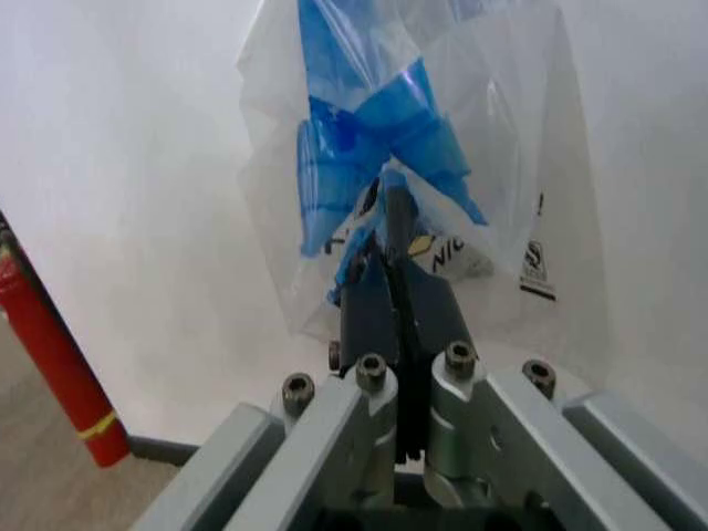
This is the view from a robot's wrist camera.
Give me the depth of the point at (64, 209).
(1) 24.0 inches (2) 47.1 inches
1

How far from the camera would you say the point at (273, 351) is?
(1) 30.7 inches (2) 44.6 inches (3) 14.5 inches (4) 21.1 inches
4

How distant is the point at (111, 249) from the point at (196, 157)?
(1) 16.0 inches (2) 10.5 inches
2

Which one is less deep in the scene, the point at (60, 103) or the point at (166, 48)?
(1) the point at (166, 48) (2) the point at (60, 103)
1

Work out which of the point at (111, 249) and the point at (196, 157) is closer to the camera.
(1) the point at (196, 157) (2) the point at (111, 249)
1

What's the depth of the point at (178, 159) in this frame?
(1) 9.0 inches (2) 2.1 inches (3) 18.5 inches (4) 4.4 inches
3

